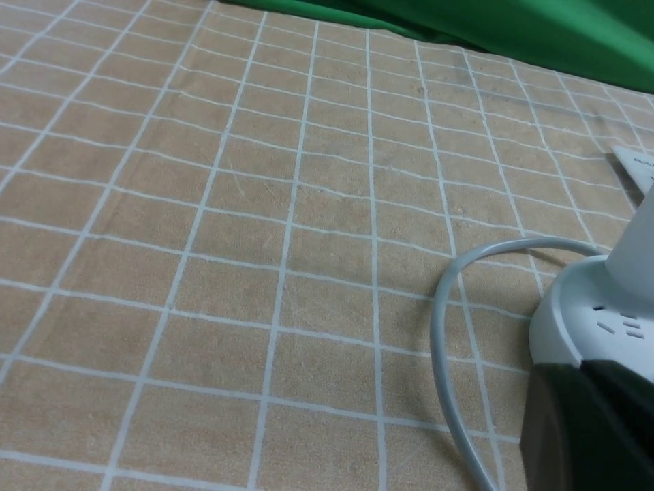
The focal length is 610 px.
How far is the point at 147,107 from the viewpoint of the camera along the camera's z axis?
0.48 metres

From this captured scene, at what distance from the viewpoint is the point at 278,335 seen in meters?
0.31

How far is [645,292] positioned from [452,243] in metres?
0.12

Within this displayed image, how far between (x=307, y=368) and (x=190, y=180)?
17.1cm

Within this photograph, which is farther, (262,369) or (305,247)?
(305,247)

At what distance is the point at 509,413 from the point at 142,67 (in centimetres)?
41.4

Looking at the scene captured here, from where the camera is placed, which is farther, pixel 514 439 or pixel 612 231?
pixel 612 231

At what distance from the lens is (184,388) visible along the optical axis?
10.91 inches

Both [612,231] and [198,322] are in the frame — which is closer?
[198,322]

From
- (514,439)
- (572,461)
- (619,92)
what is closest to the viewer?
(572,461)

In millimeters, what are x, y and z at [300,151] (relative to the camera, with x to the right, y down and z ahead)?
(-20, -70, 459)

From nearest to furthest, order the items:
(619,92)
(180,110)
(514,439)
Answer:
(514,439), (180,110), (619,92)

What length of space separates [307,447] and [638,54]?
57.0 centimetres

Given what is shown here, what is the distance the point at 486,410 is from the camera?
285 mm

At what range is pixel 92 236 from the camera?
35.0 cm

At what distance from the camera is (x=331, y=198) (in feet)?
1.36

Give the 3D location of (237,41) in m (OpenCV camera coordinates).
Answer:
(-0.087, -0.198, 0.606)

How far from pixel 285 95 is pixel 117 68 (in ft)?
0.46

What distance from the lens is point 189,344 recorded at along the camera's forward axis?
0.30m

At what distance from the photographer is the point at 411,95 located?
0.57 m

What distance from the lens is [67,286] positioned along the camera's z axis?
0.32 meters

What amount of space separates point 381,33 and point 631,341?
19.47 inches

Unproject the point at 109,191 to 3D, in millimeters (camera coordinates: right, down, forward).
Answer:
(-134, -33, 385)
